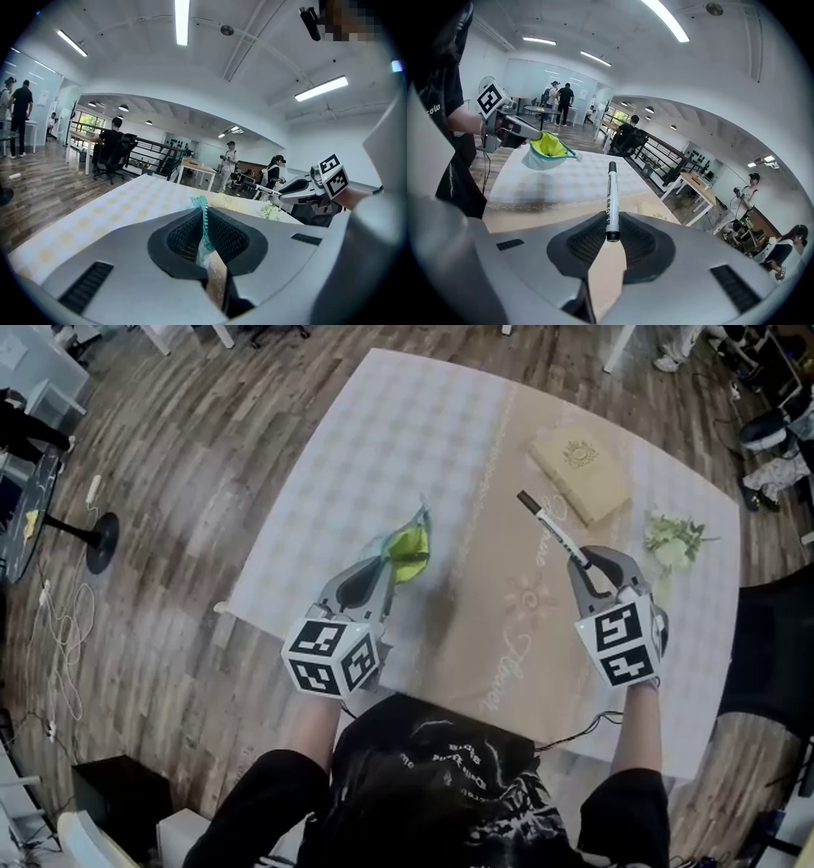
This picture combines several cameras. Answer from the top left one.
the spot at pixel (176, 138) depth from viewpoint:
4.65m
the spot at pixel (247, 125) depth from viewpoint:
2.60m
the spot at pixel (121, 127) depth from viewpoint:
4.14m
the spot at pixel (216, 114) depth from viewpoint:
2.45m
